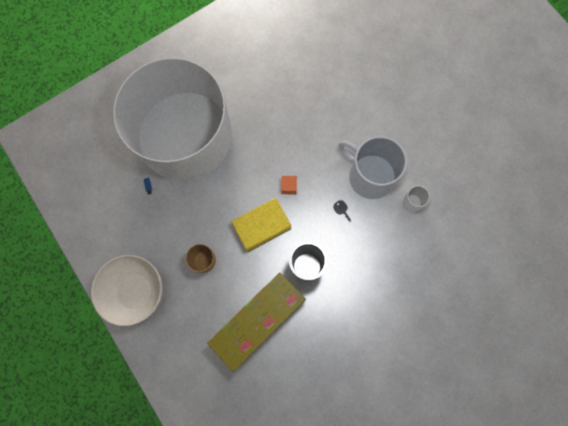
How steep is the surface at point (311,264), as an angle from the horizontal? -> 0°.
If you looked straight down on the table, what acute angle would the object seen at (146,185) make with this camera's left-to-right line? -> 75°.
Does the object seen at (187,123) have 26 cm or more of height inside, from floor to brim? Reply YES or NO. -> NO.
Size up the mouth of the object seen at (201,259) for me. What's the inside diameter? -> 5 cm.
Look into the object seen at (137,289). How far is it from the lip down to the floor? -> 4 cm.
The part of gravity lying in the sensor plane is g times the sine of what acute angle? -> 12°.
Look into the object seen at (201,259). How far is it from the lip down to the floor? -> 5 cm.
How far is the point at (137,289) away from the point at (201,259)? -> 12 cm.
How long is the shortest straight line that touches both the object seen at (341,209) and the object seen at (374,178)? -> 3 cm.
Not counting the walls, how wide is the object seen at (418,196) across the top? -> 4 cm.
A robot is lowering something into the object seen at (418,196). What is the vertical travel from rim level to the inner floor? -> 5 cm.
